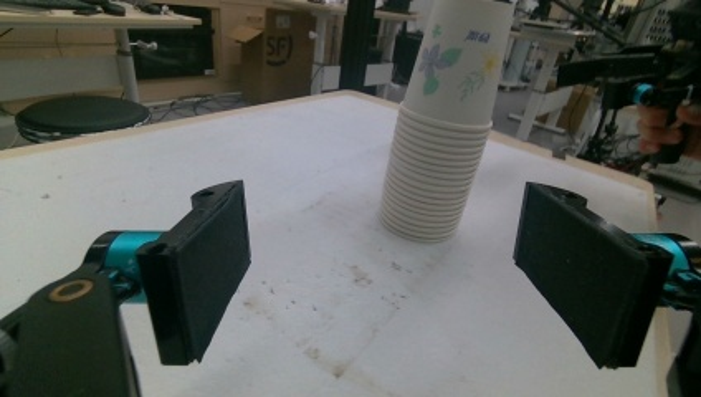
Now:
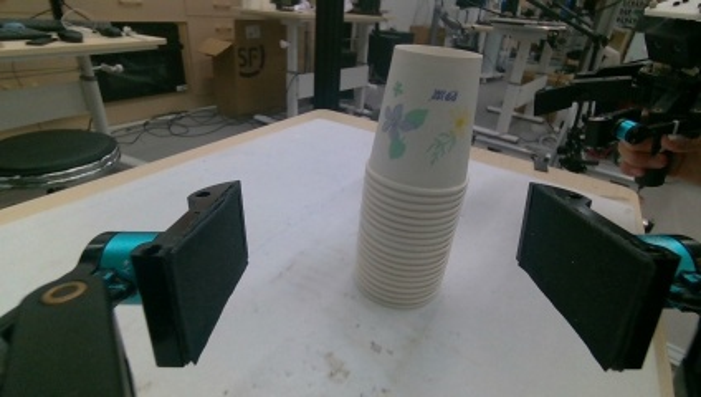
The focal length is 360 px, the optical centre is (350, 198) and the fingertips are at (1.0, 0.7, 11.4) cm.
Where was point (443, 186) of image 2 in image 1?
[470, 123]
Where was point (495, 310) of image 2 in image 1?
[506, 252]
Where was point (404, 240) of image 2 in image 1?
[429, 173]
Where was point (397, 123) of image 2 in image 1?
[433, 62]
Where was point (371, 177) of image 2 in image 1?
[404, 114]
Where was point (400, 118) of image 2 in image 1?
[437, 57]
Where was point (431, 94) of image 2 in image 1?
[466, 35]
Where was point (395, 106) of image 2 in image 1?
[433, 47]
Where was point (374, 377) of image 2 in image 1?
[394, 287]
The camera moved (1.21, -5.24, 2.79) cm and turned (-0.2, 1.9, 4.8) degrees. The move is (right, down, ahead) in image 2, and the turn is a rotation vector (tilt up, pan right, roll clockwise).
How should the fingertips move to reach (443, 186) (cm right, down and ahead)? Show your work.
Same point in image 1: (470, 123)
Lens distortion: small
Corrected for the turn = (470, 123) rotated by (0.2, -1.9, -4.8) degrees = (450, 113)
Disparity in y = 113 − 186 = -73 px
Pixels from centre = 113 − 198 = -85 px
Depth = (focal length × move down − pixels from centre × move ahead) ÷ disparity = (360 × (-5.24) − (-85) × 2.79) ÷ (-73) = (-1886.4 − (-237.15)) ÷ (-73) = -1649.25 ÷ (-73) = 22.6 cm
Right of the camera = (x − centre x) × depth ÷ focal length = (443 − 350) × 22.6 ÷ 360 = 5.8 cm
Down from the camera = (y − centre y) × depth ÷ focal length = (186 − 198) × 22.6 ÷ 360 = -0.8 cm
Offset = (right, down, depth) − fingertips = (5.8, -0.8, 22.6) − (1.0, 0.7, 11.4) = (4.8, -1.5, 11.2) cm
Is that point where the fingertips would close? no
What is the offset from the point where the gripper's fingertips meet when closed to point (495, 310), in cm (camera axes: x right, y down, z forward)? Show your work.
Same point in image 1: (506, 252)
Lens distortion: small
Corrected for the turn = (506, 252) rotated by (0.2, -1.9, -4.8) degrees = (496, 237)
Disparity in y = 237 − 310 = -73 px
Pixels from centre = 237 − 198 = 39 px
Depth = (focal length × move down − pixels from centre × move ahead) ÷ disparity = (360 × (-5.24) − 39 × 2.79) ÷ (-73) = (-1886.4 − 108.81) ÷ (-73) = -1995.21 ÷ (-73) = 27.3 cm
Right of the camera = (x − centre x) × depth ÷ focal length = (495 − 350) × 27.3 ÷ 360 = 11.0 cm
Down from the camera = (y − centre y) × depth ÷ focal length = (310 − 198) × 27.3 ÷ 360 = 8.5 cm
Offset = (right, down, depth) − fingertips = (11.0, 8.5, 27.3) − (1.0, 0.7, 11.4) = (10.0, 7.8, 15.9) cm
Is that point where the fingertips would close? no
